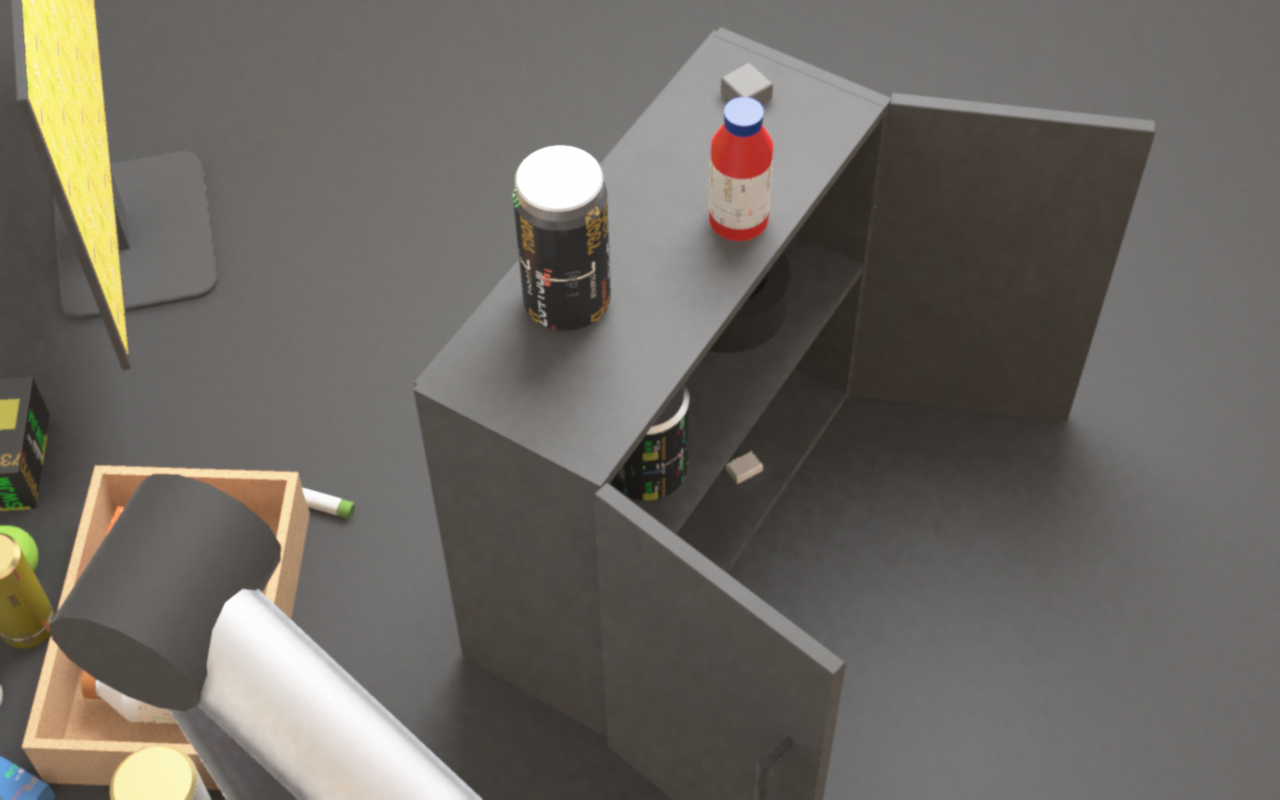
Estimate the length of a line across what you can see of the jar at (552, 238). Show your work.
True span ≈ 6.9 cm
Opposite edges: (517, 242), (608, 234)
Apparent span = sqrt((608 - 517)^2 + (242 - 234)^2) = 91 px
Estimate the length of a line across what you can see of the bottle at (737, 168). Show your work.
True span ≈ 4.8 cm
Opposite edges: (710, 168), (771, 169)
Apparent span = sqrt((771 - 710)^2 + (169 - 168)^2) = 61 px
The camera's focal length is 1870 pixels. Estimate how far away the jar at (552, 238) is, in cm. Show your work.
Depth = focal length * true span / apparent span = 1870 * 6.9 / 91 = 141.8 cm
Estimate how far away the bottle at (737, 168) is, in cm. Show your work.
Depth = focal length * true span / apparent span = 1870 * 4.8 / 61 = 147.1 cm
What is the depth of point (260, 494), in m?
1.85
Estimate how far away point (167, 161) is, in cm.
216.0
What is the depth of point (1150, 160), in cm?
215.8
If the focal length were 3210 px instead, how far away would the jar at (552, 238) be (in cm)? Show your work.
Depth = focal length * true span / apparent span = 3210 * 6.9 / 91 = 243.4 cm
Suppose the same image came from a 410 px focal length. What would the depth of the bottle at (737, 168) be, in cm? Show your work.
Depth = focal length * true span / apparent span = 410 * 4.8 / 61 = 32.3 cm
